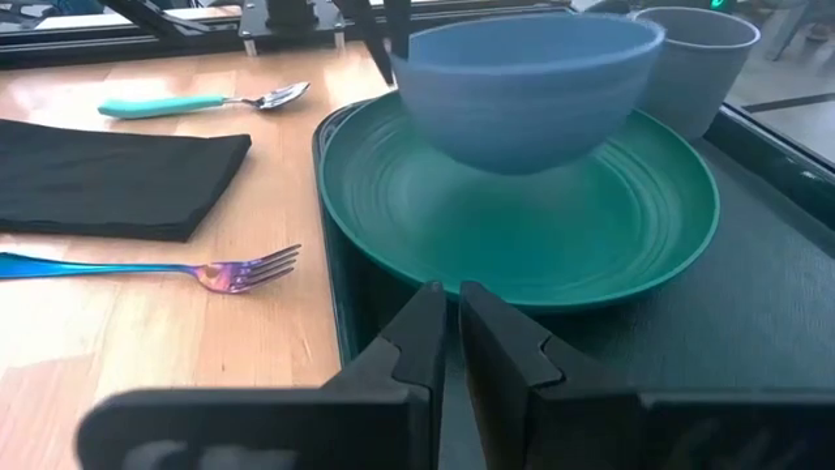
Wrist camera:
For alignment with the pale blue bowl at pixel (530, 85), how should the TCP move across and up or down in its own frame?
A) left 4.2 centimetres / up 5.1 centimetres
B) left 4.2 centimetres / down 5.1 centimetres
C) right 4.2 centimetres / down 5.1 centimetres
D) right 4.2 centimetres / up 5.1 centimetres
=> D
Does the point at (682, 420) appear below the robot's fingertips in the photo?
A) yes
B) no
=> A
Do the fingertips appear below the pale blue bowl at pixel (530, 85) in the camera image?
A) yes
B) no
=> A
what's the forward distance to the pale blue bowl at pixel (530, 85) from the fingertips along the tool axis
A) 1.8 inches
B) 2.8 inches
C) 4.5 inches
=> C
